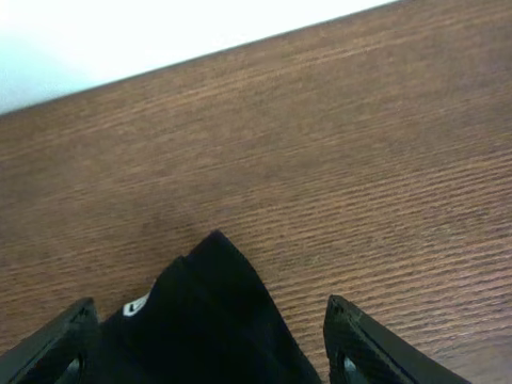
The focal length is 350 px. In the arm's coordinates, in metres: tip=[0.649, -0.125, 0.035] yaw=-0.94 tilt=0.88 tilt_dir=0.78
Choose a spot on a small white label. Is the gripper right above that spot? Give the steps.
Small white label: at (131, 308)
Where the gripper would land: (224, 321)
Error right in the picture ≈ -0.036 m
Error up in the picture ≈ 0.004 m
Picture right, in the arm's axes = (cos(yaw), sin(yaw)) = (cos(-0.94), sin(-0.94)) = (0.590, -0.808)
Picture up, in the arm's axes = (-sin(yaw), cos(yaw)) = (0.808, 0.590)
Move = error right × picture right + error up × picture up = -0.036 × (0.590, -0.808) + 0.004 × (0.808, 0.590) = (-0.018, 0.031) m
New position = tip + move = (0.649, -0.125) + (-0.018, 0.031) = (0.631, -0.094) m
Distance to move = √((-0.018)² + 0.031²) = 0.036 m
Lined up (within 0.02 m)? 0.036 ≥ 0.02, so no
